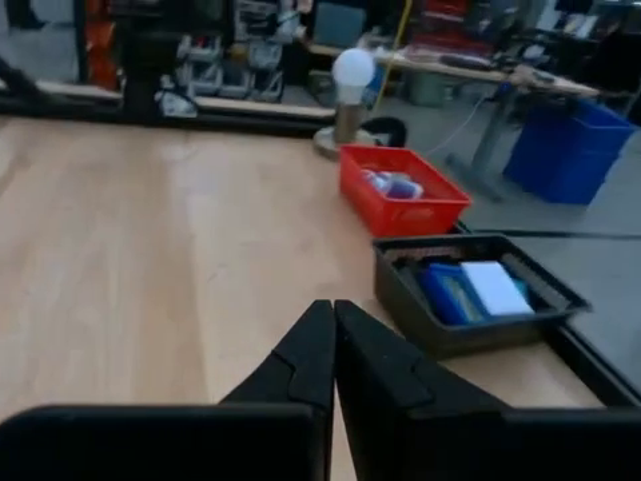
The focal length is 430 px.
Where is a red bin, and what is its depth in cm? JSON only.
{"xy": [398, 218], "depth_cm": 47.1}
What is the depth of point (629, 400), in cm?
32.0
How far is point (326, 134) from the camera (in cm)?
70.0
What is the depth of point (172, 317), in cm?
33.6
